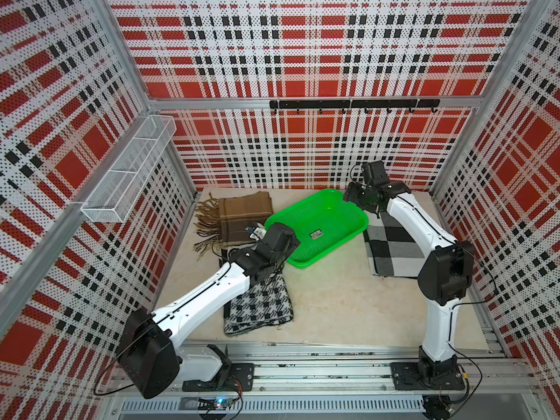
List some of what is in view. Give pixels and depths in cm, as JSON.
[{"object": "black hook rail", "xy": [413, 105], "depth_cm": 90.5}]
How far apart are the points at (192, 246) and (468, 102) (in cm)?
117.0
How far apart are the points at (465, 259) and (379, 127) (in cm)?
66.7
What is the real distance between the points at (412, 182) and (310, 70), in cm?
71.5
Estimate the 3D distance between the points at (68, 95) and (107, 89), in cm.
14.6
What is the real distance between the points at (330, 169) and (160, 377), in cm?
100.1
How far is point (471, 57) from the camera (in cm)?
82.2
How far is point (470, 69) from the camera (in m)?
0.852
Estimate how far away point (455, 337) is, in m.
0.620
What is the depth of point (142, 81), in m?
0.857
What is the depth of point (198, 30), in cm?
76.0
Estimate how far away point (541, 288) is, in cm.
72.0
